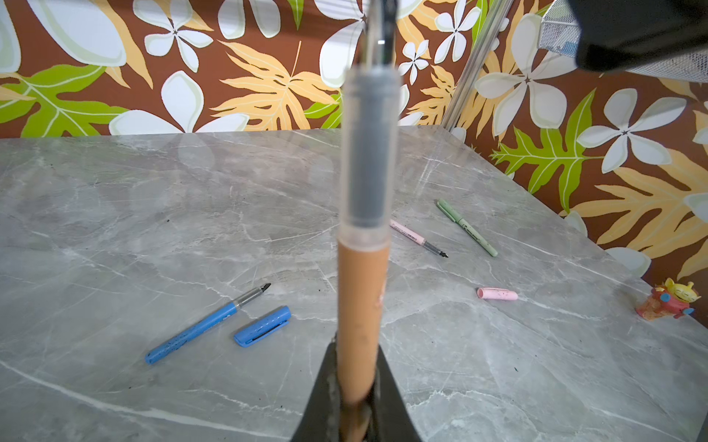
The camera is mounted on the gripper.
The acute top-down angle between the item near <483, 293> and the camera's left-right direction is 2°.
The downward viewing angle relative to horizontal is 42°.
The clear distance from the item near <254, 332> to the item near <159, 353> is 2.2 cm.
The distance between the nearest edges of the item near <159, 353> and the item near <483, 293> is 28.5 cm.
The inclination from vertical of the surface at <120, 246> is 90°.
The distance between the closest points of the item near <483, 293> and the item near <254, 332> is 26.0 cm.
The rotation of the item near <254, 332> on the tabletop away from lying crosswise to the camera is 36°.
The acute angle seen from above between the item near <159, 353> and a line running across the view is 46°.
